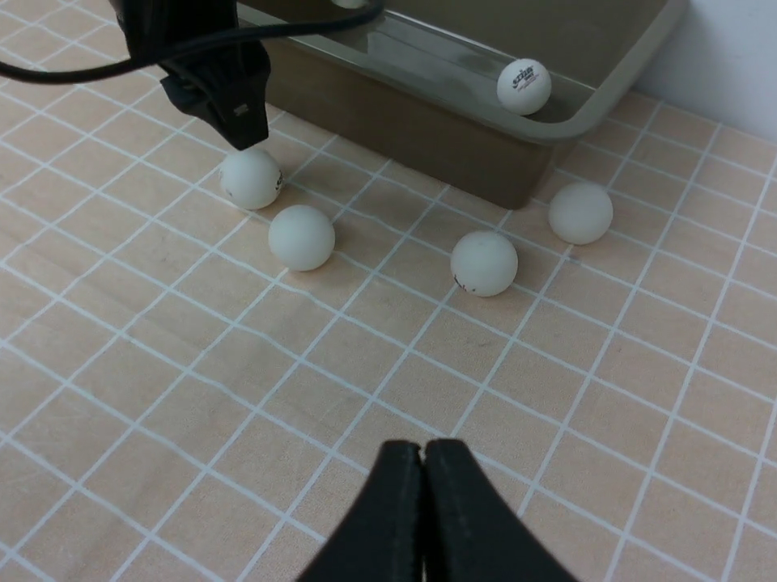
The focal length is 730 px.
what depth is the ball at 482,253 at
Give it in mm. Approx. 422 millimetres
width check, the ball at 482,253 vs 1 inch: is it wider Yes
